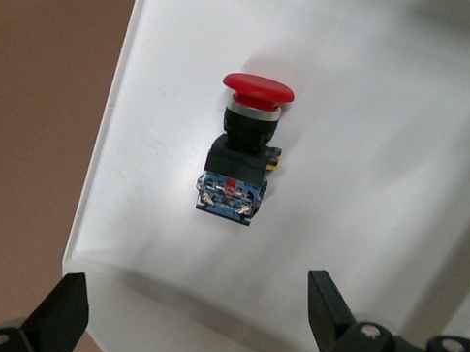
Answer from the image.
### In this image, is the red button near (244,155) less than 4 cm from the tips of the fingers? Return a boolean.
false

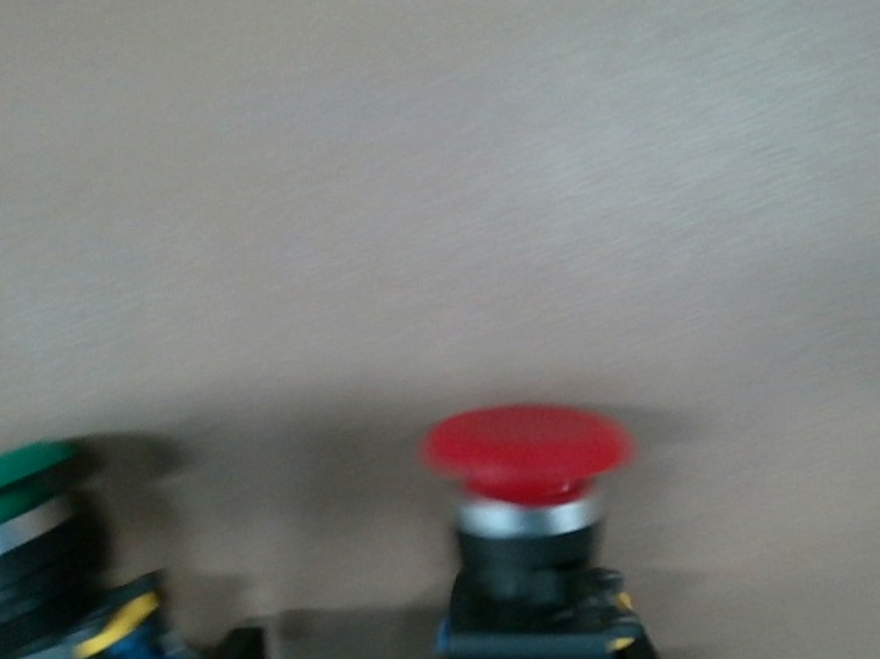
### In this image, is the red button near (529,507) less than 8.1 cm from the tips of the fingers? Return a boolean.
true

